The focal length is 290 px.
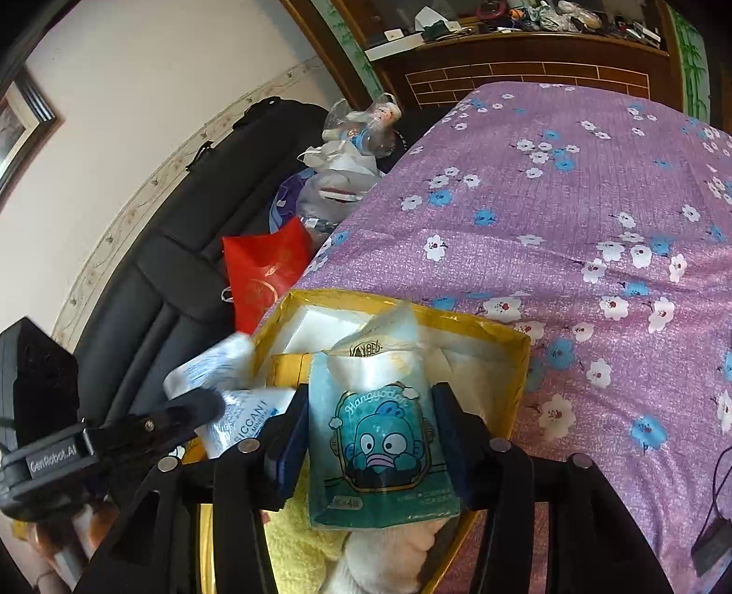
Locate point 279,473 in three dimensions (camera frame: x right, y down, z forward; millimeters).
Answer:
(-23, 47, 66)

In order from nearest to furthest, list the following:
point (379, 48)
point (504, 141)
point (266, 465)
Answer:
point (266, 465) < point (504, 141) < point (379, 48)

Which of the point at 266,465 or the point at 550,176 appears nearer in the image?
the point at 266,465

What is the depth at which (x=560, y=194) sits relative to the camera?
21.8cm

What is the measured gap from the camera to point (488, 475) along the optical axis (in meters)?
0.064

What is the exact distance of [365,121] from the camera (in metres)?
0.854

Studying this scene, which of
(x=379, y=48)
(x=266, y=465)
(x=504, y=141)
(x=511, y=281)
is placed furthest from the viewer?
(x=379, y=48)

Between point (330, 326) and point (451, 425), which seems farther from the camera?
point (330, 326)

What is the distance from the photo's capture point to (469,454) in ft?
0.223

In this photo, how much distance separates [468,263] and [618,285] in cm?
11.8

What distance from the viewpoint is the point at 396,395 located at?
0.094m

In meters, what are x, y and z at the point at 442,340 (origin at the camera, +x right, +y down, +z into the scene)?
(0.046, 0.026, 0.172)

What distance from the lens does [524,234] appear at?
21.0cm

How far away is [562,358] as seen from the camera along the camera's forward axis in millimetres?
139

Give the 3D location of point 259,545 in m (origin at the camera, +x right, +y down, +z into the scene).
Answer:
(-0.021, 0.049, 0.040)

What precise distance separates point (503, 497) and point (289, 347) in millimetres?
206

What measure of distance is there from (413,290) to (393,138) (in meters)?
0.883

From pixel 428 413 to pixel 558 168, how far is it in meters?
0.291

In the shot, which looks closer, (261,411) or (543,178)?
(261,411)

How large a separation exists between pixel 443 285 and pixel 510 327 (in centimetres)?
6.2

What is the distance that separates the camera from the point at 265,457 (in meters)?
0.068

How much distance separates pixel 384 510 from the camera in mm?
73

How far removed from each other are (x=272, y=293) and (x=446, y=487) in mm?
594
